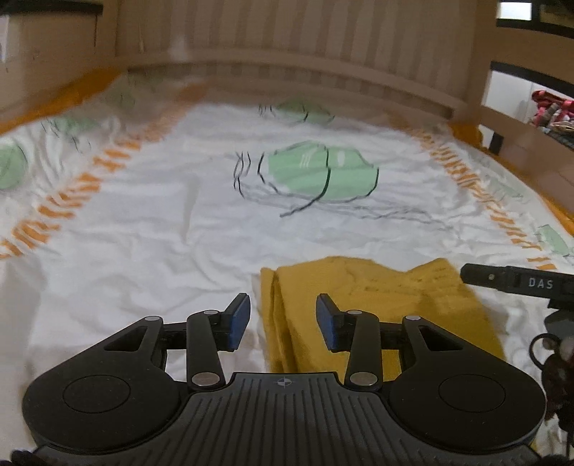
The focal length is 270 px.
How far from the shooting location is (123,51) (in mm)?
836

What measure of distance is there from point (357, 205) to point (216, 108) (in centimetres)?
60.2

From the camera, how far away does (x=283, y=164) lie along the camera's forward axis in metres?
0.468

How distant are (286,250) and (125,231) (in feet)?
0.609

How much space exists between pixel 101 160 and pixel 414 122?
1.086m

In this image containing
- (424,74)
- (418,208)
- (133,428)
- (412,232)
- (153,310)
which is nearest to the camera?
(133,428)

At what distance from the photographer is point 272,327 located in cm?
19.9

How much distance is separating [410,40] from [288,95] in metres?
0.684

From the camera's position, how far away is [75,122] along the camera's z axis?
46.5 cm

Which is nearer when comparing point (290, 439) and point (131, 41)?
point (290, 439)

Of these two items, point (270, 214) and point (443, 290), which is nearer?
point (443, 290)

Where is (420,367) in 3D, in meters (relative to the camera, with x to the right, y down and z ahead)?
(0.038, 0.035, 0.061)

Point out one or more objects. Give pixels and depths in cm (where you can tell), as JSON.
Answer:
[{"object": "side rail", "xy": [520, 129]}, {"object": "mustard-yellow knit garment", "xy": [380, 286], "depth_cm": 22.1}, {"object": "white bedsheet", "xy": [143, 251], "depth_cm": 24.9}, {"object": "slatted wooden bed rail", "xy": [305, 46], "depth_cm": 93.2}]

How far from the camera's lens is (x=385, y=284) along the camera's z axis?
224mm

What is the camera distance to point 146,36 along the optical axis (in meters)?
0.822

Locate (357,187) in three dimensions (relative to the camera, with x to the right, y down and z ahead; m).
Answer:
(0.125, -0.089, 0.434)

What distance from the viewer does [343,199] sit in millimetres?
400

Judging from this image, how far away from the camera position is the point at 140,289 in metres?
0.210
